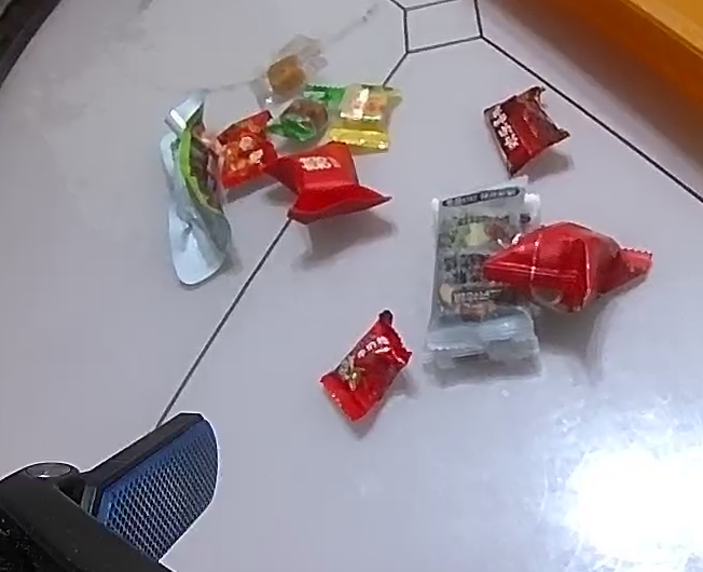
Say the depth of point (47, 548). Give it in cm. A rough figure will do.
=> Somewhere near 8 cm.
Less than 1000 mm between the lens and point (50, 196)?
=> Yep.
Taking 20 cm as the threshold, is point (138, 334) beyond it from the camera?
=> Yep.
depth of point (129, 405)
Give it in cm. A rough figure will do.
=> 38 cm.
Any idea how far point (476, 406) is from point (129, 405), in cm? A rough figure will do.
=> Just about 17 cm.
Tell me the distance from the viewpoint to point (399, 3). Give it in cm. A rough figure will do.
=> Roughly 49 cm from the viewpoint.
